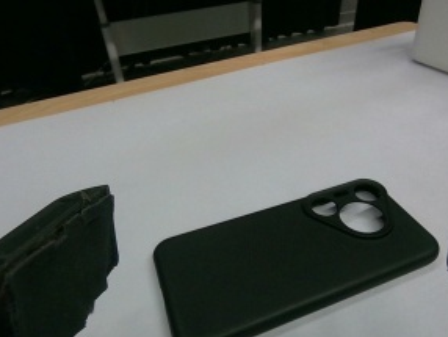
### How much length does the black phone case at column 287, row 267 have?
It measures roughly 16.1cm.

### Depth estimate for the black phone case at column 287, row 267, please.
The camera is 19.5cm from the black phone case at column 287, row 267.

